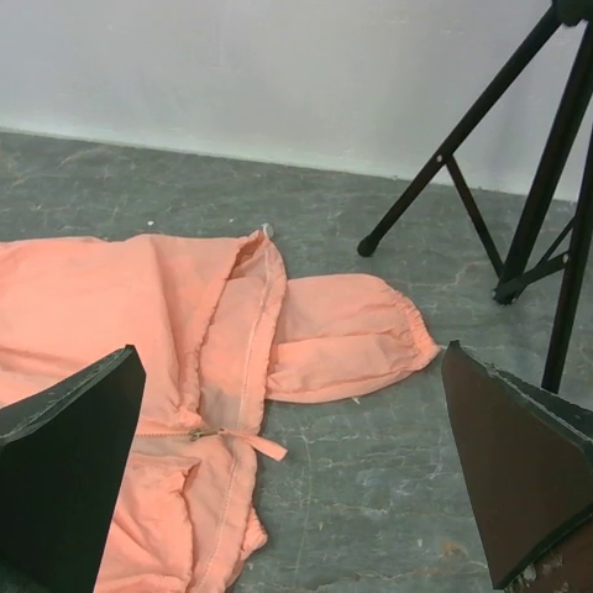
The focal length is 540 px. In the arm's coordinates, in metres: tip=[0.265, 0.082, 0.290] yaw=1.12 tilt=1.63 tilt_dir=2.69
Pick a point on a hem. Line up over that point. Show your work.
Hem: at (263, 324)
Spot straight below the gripper: below the image
Gap right in the image ≈ -0.044 m
Gap up in the image ≈ 0.228 m
Image right, in the arm's axes = (cos(yaw), sin(yaw)) = (cos(1.12), sin(1.12)) = (0.436, 0.900)
Image up, in the arm's axes = (-sin(yaw), cos(yaw)) = (-0.900, 0.436)
Move = gap right * image right + gap up * image up = -0.044 * (0.436, 0.900) + 0.228 * (-0.900, 0.436) = (-0.224, 0.060) m
Target = tip + move = (0.265, 0.082) + (-0.224, 0.060) = (0.041, 0.142) m
Distance to move = sqrt((-0.224)^2 + 0.060^2) = 0.232 m
Already lined up (within 0.02 m)? 0.232 >= 0.02, so no
